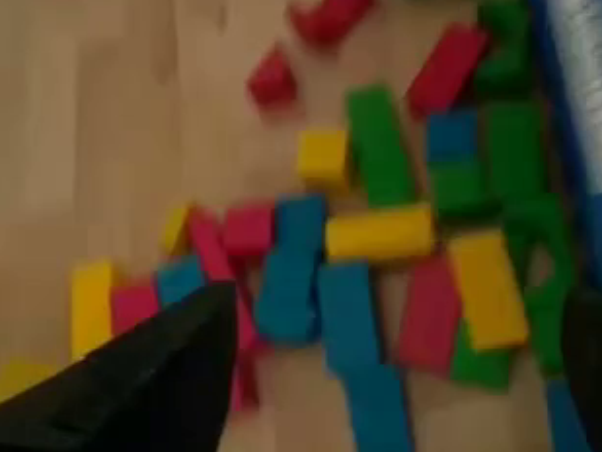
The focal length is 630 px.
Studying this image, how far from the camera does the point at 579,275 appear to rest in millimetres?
325

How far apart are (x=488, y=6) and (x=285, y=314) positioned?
0.233m

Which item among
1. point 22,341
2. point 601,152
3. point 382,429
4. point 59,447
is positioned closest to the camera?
point 59,447

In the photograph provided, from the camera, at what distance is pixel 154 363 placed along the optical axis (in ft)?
0.252

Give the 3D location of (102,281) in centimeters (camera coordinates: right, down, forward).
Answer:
(-12.6, 3.5, 41.4)

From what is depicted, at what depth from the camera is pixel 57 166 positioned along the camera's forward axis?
47.8cm

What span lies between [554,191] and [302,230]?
0.147 metres

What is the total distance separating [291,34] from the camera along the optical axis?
46.5cm

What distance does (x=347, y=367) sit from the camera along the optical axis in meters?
0.340

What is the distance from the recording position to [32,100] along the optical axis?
50.8 centimetres

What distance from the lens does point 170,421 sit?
0.258 ft

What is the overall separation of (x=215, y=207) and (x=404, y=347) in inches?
6.34

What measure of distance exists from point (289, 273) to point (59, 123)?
0.791ft

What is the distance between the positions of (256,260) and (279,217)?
30 mm

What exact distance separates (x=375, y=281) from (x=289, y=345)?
6.4 cm

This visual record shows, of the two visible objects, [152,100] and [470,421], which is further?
[152,100]

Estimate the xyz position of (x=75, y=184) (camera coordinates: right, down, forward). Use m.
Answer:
(-0.163, -0.031, 0.468)

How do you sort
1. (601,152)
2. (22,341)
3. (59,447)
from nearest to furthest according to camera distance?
(59,447) → (601,152) → (22,341)

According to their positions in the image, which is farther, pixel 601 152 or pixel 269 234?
pixel 269 234

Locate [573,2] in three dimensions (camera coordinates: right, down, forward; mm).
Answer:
(83, -68, 185)

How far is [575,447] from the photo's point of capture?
308 millimetres

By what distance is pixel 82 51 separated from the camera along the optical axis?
1.681 feet

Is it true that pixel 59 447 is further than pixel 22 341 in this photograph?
No
